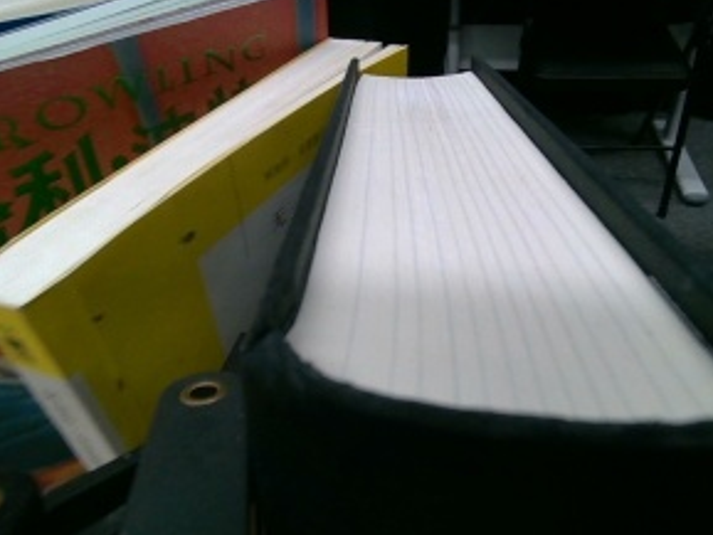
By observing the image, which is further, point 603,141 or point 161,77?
point 603,141

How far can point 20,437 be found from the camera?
0.162 m

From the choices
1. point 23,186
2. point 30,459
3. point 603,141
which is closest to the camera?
point 23,186

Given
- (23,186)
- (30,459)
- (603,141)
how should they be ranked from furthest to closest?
(603,141) → (30,459) → (23,186)

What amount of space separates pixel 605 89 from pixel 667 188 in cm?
41.8

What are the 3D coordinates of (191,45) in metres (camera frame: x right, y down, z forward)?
(-0.046, -0.063, 0.152)

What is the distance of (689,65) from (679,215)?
42.7cm

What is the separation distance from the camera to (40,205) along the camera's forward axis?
0.143 meters

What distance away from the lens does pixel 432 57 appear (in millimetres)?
1788

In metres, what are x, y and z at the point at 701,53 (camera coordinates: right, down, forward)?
(0.944, -0.587, 1.398)

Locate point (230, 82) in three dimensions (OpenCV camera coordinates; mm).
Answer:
(-39, -58, 168)

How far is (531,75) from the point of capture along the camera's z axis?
137.4 centimetres

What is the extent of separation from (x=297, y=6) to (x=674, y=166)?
163.7 cm

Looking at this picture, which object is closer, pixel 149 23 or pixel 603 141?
pixel 149 23

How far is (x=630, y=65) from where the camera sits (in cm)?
131.7

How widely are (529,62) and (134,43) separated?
144.6 centimetres

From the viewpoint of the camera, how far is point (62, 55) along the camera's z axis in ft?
0.422

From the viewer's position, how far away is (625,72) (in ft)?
4.234

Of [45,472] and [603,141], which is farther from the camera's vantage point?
[603,141]

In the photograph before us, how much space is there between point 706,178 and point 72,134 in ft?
6.287

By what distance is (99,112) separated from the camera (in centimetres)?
14.0

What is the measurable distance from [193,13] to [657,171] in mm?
1841

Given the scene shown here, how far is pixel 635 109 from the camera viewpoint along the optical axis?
1.895 meters
